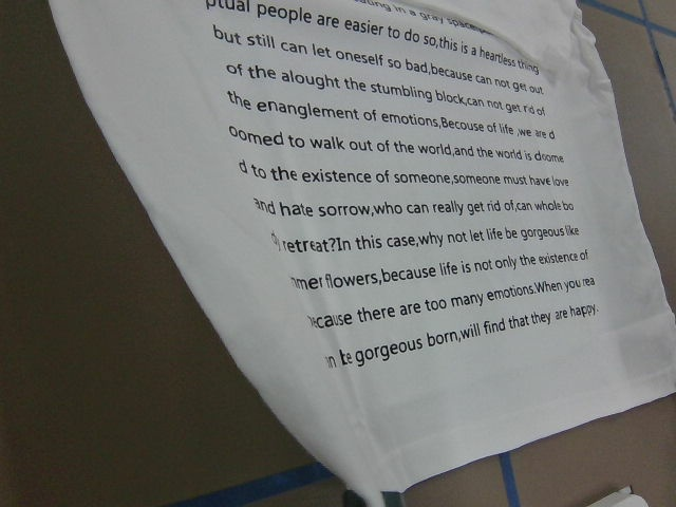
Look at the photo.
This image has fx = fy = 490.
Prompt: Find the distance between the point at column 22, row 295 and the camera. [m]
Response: Roughly 0.22 m from the viewpoint.

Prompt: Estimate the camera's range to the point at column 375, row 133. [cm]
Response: It's 34 cm away.

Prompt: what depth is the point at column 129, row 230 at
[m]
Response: About 0.25 m from the camera.

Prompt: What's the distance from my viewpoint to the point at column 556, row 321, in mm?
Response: Depth: 388 mm.

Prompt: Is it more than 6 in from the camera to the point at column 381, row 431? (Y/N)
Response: Y

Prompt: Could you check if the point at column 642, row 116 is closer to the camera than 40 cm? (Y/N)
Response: N

